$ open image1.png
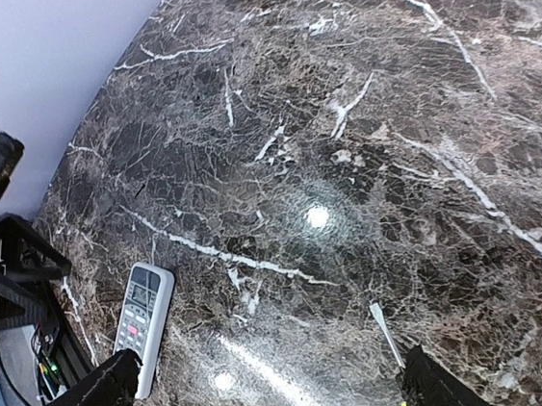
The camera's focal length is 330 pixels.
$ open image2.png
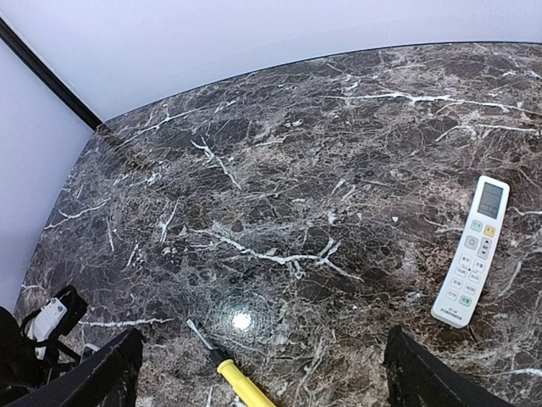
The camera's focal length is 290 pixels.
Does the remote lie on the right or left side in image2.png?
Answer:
Right.
